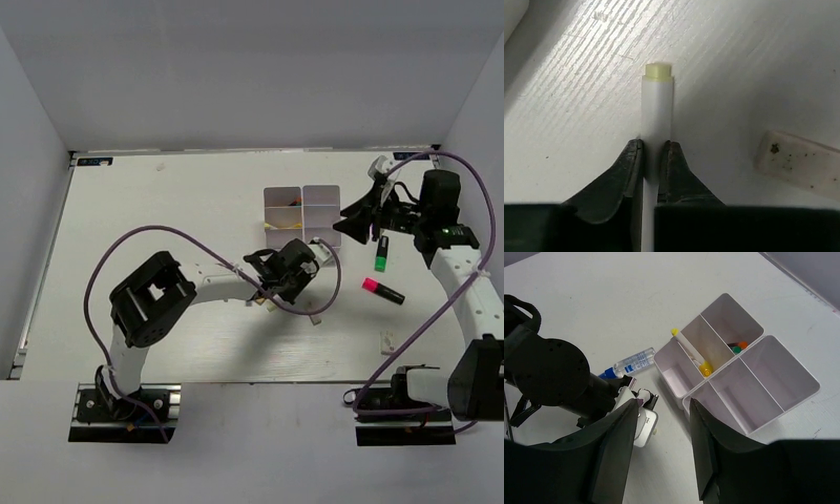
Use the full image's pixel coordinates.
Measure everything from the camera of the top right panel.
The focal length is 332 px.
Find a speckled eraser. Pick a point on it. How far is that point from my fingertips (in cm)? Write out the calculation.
Where the fingertips would meet: pixel (655, 149), depth ≈ 14.9 cm
Speckled eraser: pixel (822, 169), depth ≈ 14.0 cm
Forward = object depth - fingertip depth = 14.0 - 14.9 = -0.9 cm
Right of the fingertips ≈ 7.1 cm
Down from the fingertips ≈ 0.8 cm
Straight-line distance = √(forward² + right² + down²) = √((-0.9)² + 7.1² + 0.8²) = 7.2 cm
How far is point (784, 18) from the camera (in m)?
0.14
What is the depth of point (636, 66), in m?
0.14
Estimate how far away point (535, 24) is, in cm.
14.3
